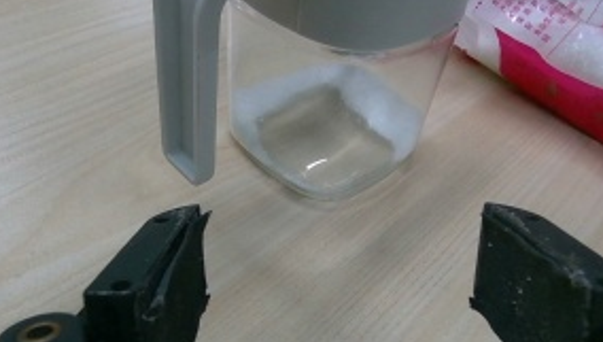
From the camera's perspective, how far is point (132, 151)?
0.196 meters

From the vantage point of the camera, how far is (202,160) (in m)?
0.149

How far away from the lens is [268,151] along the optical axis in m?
0.183

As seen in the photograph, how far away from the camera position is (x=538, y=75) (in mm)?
230

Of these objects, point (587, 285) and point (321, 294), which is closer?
point (587, 285)

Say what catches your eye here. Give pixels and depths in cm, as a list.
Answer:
- jar (323,128): 16.2 cm

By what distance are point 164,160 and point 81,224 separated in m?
0.043

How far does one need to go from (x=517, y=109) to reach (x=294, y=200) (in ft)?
0.467

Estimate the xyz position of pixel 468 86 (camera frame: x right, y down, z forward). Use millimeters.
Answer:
(93, -47, 261)

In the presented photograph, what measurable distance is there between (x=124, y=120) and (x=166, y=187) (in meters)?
0.048

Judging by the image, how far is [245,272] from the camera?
6.16 inches

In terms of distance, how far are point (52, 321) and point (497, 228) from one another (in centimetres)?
8.0

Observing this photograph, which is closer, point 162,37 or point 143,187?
point 162,37

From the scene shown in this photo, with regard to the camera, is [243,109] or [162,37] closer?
[162,37]

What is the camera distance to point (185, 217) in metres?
0.092

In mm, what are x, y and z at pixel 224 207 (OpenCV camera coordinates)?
(-30, 14, 177)

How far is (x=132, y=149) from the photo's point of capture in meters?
0.196

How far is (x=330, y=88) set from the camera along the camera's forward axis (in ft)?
0.494
